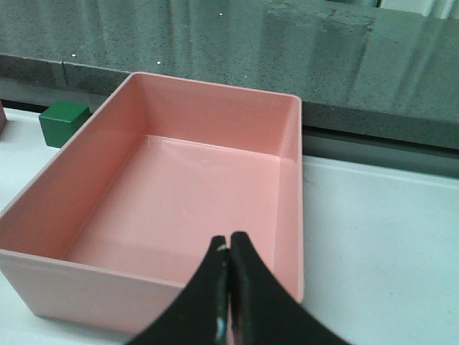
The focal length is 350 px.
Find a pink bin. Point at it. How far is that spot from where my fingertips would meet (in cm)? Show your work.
Where the fingertips would meet: at (234, 260), depth ≈ 11.7 cm
Pink bin: at (166, 208), depth ≈ 43.2 cm
Forward = object depth − fingertip depth = 43.2 − 11.7 = 31.5 cm
Right of the fingertips ≈ -8.2 cm
Down from the fingertips ≈ 2.1 cm
Total distance = √(forward² + right² + down²) = √(31.5² + (-8.2)² + 2.1²) = 32.6 cm
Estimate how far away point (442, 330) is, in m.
0.340
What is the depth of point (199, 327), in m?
0.066
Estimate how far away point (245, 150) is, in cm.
54.2
